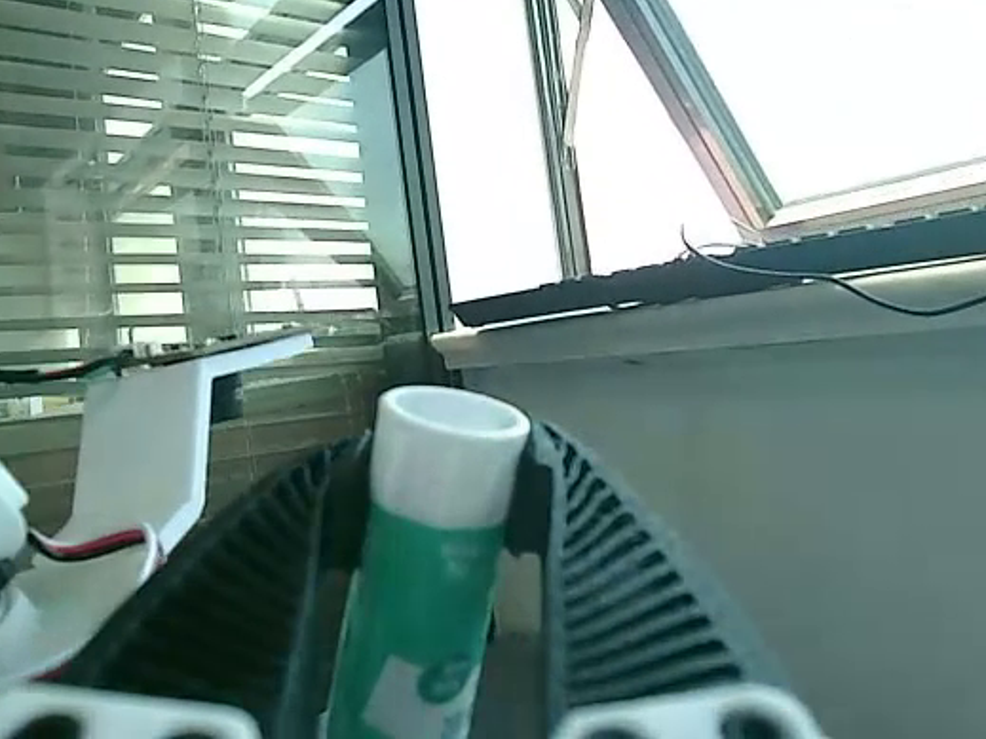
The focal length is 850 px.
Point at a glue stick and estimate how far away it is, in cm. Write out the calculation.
Position in the image: (424, 570)
Edges: (362, 558), (497, 581)
Size in the image = sqrt((497 - 362)^2 + (581 - 558)^2) = 137 px
True size: about 2.0 cm
Depth = focal length * true size / size in the image = 850 * 2.0 / 137 = 12.4 cm
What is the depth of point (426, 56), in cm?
78.3
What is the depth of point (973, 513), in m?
0.42
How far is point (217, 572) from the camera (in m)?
0.09
